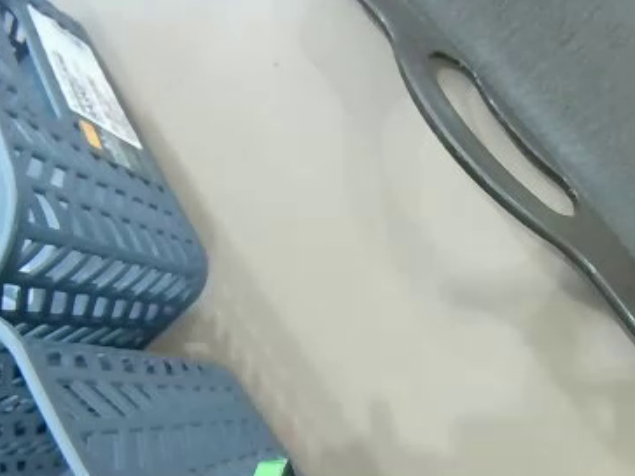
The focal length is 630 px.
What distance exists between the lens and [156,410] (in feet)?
0.656

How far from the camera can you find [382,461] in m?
0.245

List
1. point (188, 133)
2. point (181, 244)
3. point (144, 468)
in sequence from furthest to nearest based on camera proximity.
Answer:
point (188, 133), point (181, 244), point (144, 468)

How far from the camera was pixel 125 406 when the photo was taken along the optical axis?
0.611ft

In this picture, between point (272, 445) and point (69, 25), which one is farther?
point (69, 25)

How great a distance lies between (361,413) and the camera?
0.251m

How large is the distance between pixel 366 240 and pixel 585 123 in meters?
0.101

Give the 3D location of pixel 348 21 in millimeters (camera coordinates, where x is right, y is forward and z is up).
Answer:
(12, 282, 100)

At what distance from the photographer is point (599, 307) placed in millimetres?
222

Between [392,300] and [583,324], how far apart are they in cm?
7.6

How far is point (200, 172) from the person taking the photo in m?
0.298

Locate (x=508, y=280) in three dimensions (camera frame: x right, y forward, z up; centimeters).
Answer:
(7.3, 23.8, -1.6)

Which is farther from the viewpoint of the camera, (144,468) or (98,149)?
(98,149)

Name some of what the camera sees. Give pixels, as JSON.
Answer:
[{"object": "grey mesh basket", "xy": [97, 228]}]

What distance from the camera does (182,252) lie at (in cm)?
26.9

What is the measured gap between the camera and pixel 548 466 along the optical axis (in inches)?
8.66

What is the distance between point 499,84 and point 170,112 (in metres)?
0.161

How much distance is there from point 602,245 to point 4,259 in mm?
196
